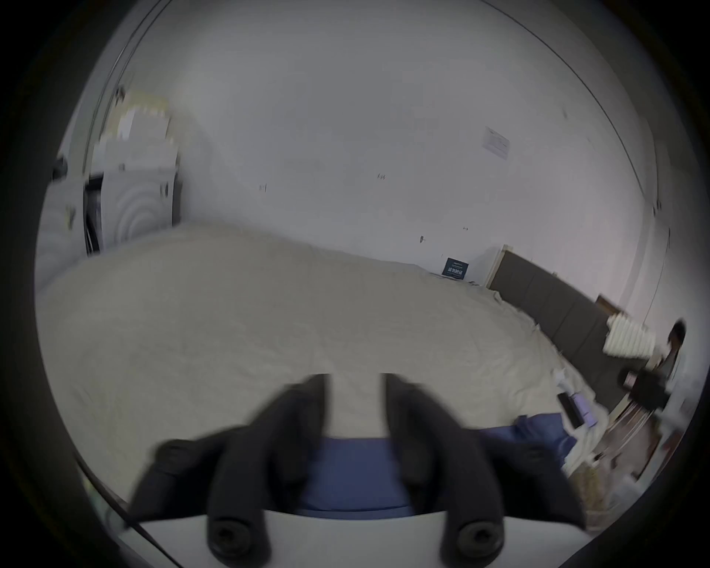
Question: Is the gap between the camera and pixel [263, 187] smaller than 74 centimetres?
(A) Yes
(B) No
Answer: B

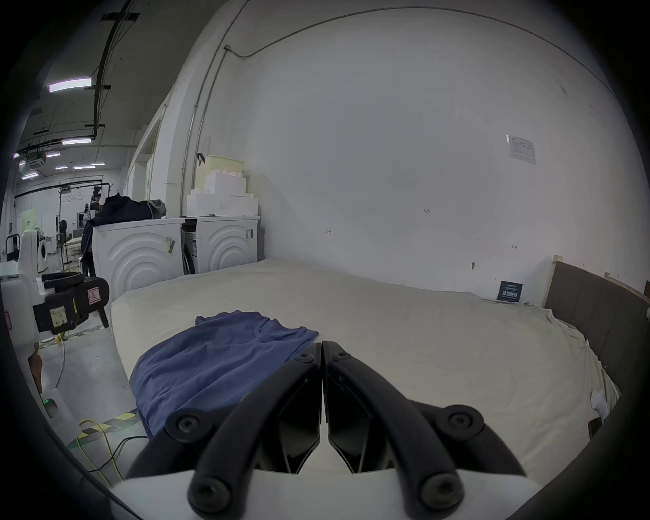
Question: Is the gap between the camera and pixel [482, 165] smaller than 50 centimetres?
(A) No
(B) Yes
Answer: A

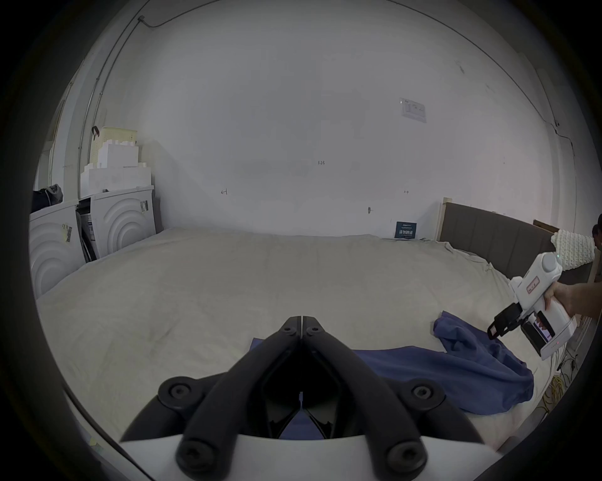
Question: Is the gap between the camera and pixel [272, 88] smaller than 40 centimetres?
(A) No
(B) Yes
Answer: A

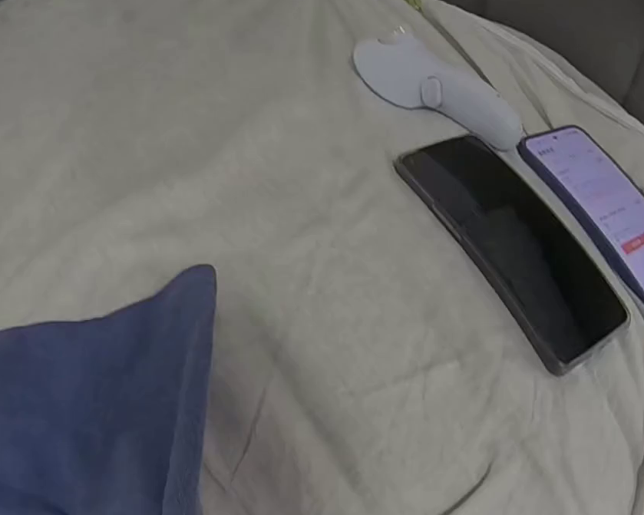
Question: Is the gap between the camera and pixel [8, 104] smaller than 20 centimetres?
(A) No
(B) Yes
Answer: A

